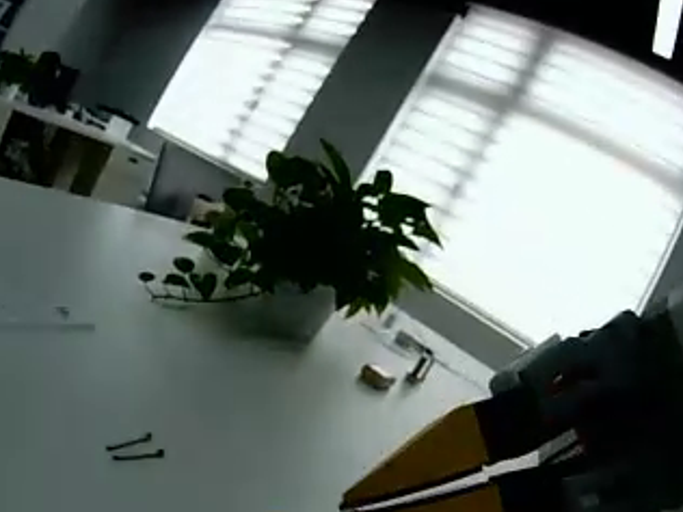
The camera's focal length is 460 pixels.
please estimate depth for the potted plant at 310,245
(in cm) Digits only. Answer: 79.6
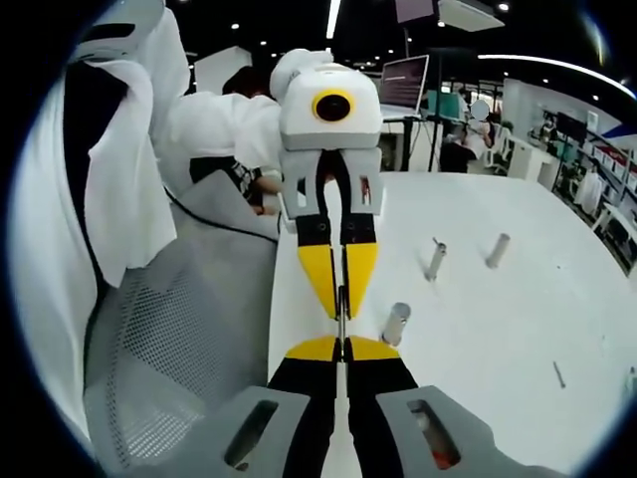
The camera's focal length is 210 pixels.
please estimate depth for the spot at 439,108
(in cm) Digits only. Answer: 139.8
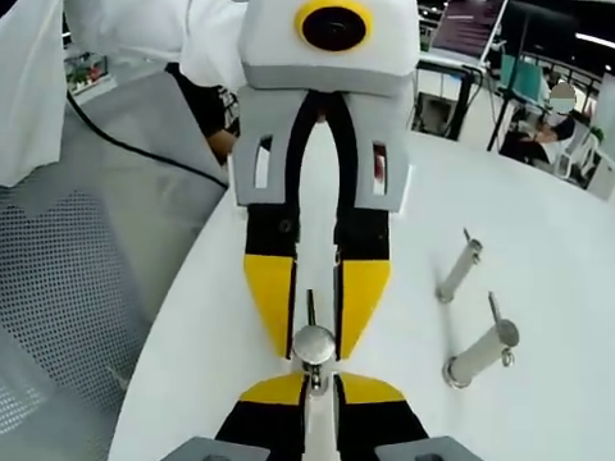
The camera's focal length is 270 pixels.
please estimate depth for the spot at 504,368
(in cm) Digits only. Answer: 15.5
